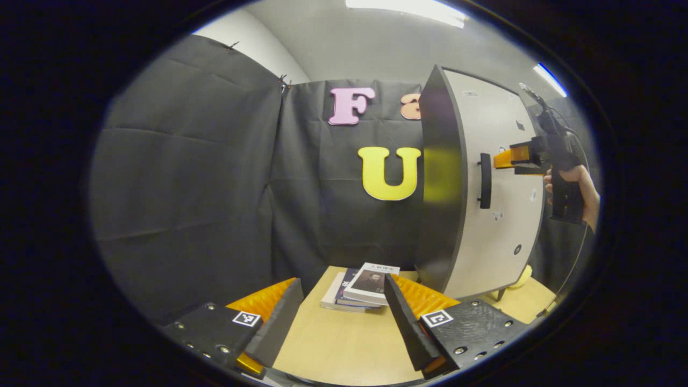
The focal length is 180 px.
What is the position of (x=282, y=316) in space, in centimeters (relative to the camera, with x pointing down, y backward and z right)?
(9.4, -8.5, -4.2)

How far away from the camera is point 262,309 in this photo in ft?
0.269

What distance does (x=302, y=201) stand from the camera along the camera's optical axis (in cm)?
99.8

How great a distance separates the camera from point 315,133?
1018mm

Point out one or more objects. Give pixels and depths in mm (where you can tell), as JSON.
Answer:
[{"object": "wooden table", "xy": [344, 344]}, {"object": "handle", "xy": [484, 180], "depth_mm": 310}, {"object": "cabinet", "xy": [443, 178], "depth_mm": 490}]

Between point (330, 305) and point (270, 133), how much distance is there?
111.6 centimetres

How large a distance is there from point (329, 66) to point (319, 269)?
316.1 cm

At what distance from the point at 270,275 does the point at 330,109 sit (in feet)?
4.140

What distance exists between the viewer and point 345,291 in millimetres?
546

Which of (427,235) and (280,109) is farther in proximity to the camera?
(280,109)

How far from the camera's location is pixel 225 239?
65.3 cm

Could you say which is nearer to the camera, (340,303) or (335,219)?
(340,303)

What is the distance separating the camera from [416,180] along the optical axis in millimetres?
924

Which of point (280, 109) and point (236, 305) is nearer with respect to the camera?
point (236, 305)

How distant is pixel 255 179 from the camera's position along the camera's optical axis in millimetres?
872

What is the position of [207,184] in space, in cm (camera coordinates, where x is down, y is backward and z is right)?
(-5.8, -58.6, -60.5)

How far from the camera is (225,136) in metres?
0.666

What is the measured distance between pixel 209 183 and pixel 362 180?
0.807 metres
